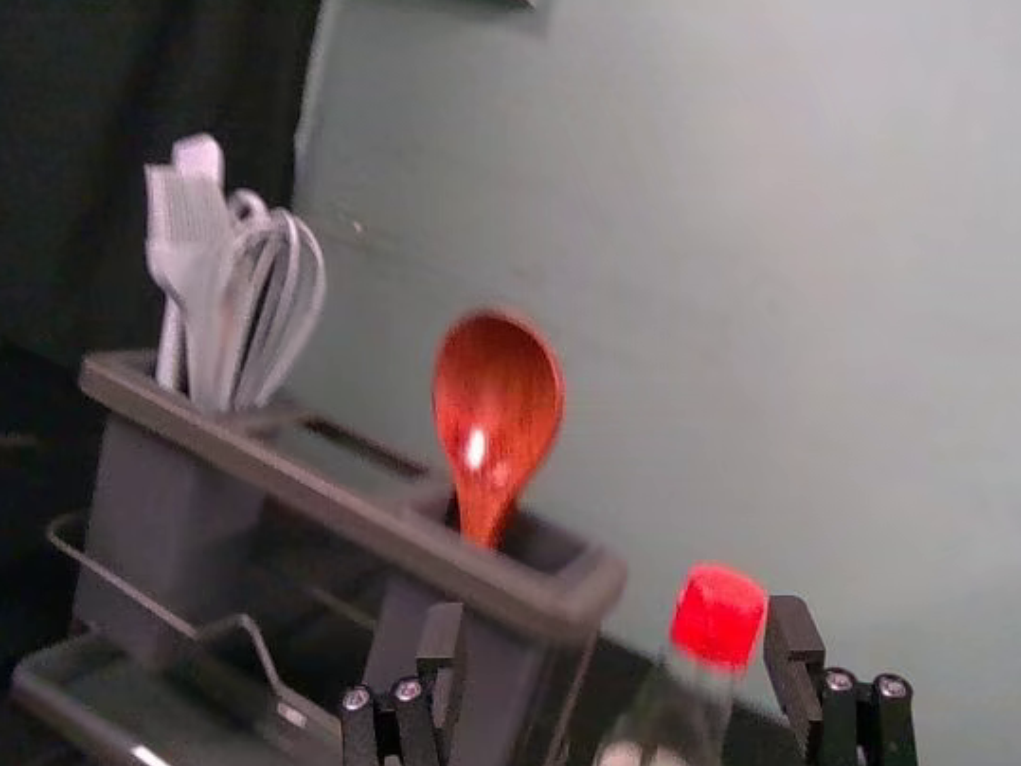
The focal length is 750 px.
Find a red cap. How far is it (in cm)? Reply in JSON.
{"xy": [724, 603], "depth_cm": 24.9}
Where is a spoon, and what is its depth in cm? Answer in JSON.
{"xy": [497, 380], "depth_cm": 29.4}
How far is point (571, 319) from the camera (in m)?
0.85
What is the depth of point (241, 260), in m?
0.31
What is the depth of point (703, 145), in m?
0.78
